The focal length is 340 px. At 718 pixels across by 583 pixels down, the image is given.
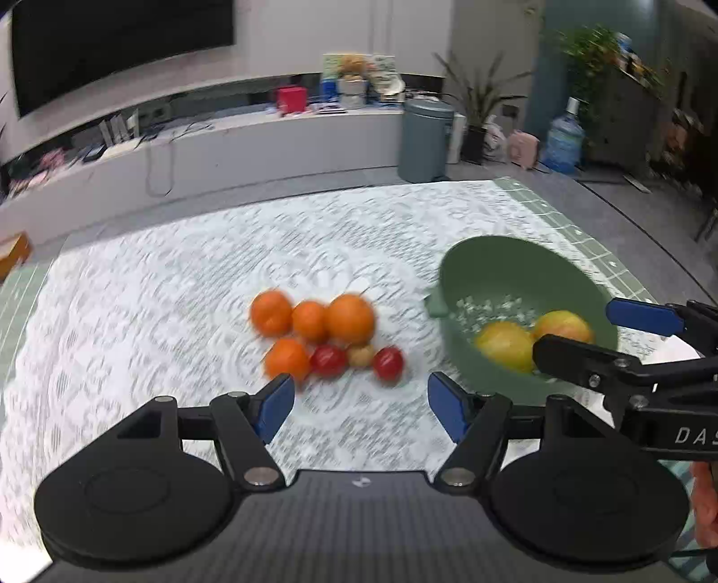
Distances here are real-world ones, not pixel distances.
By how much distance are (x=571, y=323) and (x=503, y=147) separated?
197.5 centimetres

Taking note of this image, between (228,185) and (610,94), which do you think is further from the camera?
(610,94)

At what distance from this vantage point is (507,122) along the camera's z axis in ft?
6.501

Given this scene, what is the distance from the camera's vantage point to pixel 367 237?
470 mm

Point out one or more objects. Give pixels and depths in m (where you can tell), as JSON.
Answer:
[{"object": "green bowl", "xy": [515, 269], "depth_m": 0.360}, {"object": "lace tablecloth", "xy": [179, 314]}]

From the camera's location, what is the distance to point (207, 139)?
123.9 cm

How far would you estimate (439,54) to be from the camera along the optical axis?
4.980 feet

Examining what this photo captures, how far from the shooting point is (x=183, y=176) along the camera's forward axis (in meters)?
1.303

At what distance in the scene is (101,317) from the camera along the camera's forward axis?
33.3 cm

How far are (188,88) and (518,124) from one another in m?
2.159

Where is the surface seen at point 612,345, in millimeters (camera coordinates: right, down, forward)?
(235, 42, 246)

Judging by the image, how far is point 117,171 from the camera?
3.723ft

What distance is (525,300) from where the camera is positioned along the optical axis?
1.217ft

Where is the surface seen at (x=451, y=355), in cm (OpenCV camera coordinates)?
(7.9, 4.9, 28.1)

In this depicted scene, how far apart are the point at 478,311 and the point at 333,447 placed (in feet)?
0.737

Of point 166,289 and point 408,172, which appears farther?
point 408,172

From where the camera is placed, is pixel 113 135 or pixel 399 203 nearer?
pixel 399 203

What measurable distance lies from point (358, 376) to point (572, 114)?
251.1 centimetres
